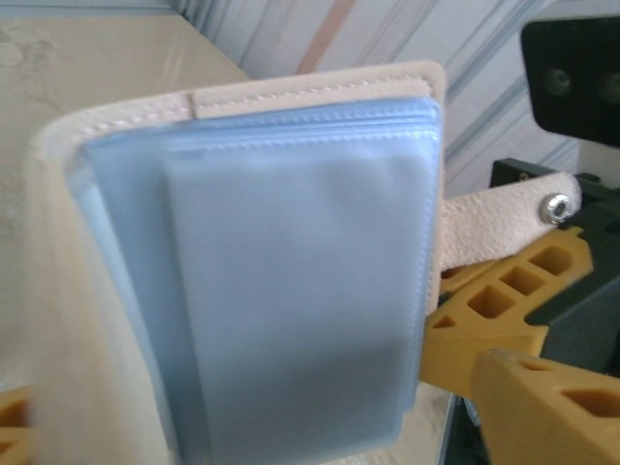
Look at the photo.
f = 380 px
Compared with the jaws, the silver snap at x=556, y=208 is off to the right.
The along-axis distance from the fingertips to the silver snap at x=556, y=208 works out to 4.1 centimeters.
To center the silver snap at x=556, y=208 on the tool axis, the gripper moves 7.8 centimeters right and 2.6 centimeters up.
